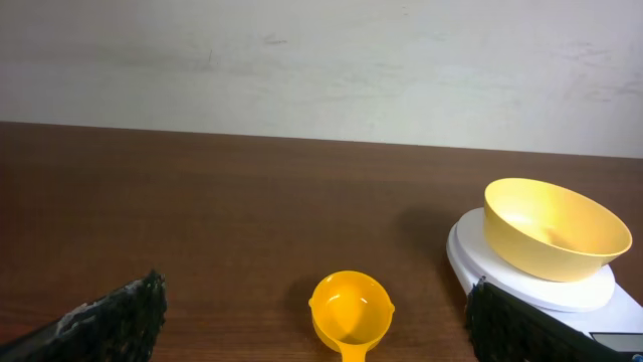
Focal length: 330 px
### Would the centre of the photo get closer to the white scale at 588,303 if the white scale at 588,303 were nudged slightly rightward?
Options: no | yes
no

### Turn this picture through a half turn: is the pale-yellow bowl at 557,235 then on the left or right of it?
Options: right | left
left

